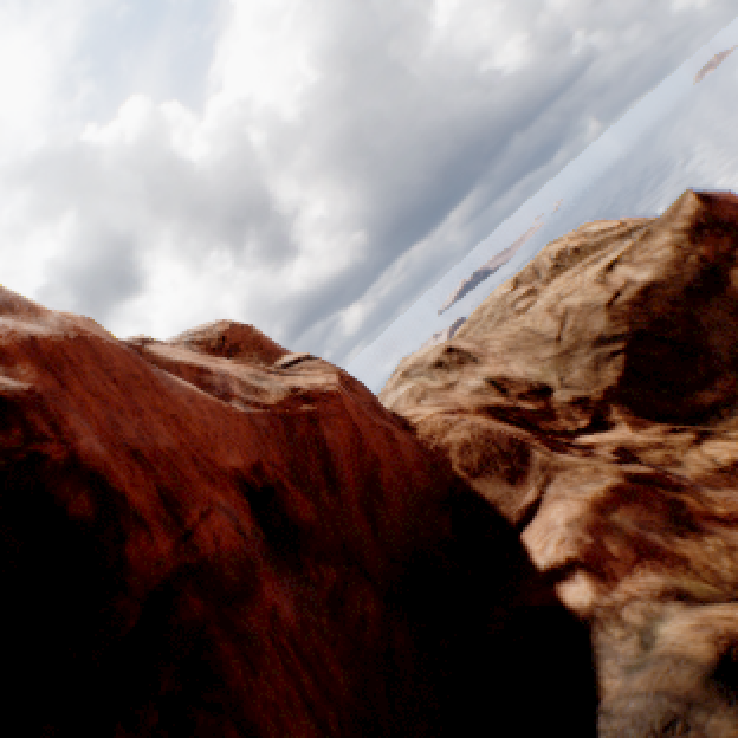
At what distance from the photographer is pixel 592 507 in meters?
8.29

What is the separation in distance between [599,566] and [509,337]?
26.5 ft

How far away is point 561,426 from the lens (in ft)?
39.1

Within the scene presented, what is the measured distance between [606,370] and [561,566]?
222 inches

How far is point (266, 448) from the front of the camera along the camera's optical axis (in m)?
8.12

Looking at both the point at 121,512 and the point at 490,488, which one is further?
the point at 490,488

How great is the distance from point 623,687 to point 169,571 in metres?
3.54

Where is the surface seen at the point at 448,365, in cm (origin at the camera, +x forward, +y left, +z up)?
(1511, -145, 4)

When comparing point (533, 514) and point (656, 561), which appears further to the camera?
point (533, 514)

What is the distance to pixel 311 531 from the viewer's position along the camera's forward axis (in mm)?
7760

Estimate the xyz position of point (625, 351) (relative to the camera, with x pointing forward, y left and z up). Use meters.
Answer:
(12.50, -3.89, 0.25)

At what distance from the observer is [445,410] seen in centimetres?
1194

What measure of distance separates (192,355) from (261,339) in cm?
301

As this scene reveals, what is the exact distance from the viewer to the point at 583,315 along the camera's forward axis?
44.9 feet

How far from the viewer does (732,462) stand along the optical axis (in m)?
10.1

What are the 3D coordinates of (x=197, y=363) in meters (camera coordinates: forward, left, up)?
(9.81, 2.30, 0.07)

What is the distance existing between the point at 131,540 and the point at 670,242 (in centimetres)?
1087

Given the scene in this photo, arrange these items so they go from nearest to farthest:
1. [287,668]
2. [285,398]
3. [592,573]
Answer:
[287,668], [592,573], [285,398]

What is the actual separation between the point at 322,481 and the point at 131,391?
256cm

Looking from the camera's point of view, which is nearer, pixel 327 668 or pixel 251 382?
pixel 327 668

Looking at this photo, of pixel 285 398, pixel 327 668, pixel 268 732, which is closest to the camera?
pixel 268 732

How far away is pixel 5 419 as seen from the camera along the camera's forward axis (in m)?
5.02

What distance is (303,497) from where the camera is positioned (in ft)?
26.1
